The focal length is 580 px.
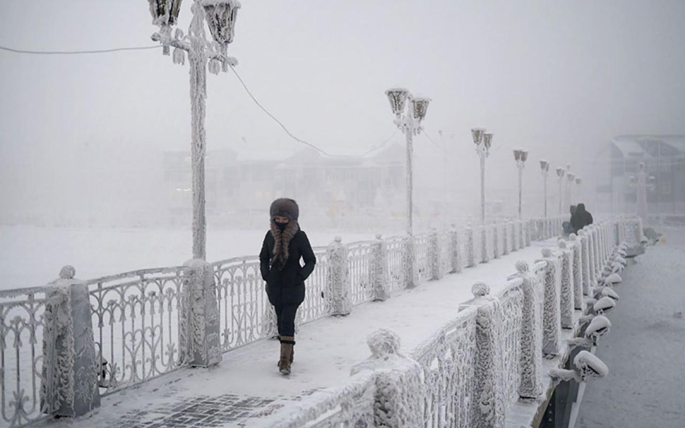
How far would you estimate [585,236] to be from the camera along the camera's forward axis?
13.8 metres

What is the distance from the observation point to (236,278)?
8.20 metres

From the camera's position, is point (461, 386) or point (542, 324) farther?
point (542, 324)

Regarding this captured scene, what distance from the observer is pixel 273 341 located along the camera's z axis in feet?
29.1

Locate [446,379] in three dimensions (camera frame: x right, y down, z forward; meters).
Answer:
(0.67, 1.06, 3.75)

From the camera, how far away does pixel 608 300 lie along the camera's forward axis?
12.4 meters

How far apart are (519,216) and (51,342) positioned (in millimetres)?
28063

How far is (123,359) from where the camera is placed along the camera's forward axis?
6125 mm

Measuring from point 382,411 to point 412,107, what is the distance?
14545mm

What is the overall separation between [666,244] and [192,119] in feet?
172

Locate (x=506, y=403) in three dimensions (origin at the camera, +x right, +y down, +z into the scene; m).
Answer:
(1.50, 1.73, 5.36)

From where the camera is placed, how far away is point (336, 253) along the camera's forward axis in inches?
426

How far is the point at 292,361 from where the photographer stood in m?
7.42

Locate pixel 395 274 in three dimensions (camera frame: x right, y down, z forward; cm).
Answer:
(130, 149, 1429)

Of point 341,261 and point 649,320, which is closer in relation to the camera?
point 341,261

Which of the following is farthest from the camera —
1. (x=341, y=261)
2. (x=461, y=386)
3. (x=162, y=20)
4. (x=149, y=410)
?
(x=341, y=261)

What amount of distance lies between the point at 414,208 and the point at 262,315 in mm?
52826

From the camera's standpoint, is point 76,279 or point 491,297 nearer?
point 491,297

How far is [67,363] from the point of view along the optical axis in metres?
5.50

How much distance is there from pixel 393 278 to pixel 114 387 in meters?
8.82

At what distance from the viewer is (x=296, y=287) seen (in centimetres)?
707

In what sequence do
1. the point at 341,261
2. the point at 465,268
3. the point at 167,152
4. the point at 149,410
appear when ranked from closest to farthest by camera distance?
the point at 149,410, the point at 341,261, the point at 465,268, the point at 167,152

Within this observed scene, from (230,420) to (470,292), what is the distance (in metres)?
9.83
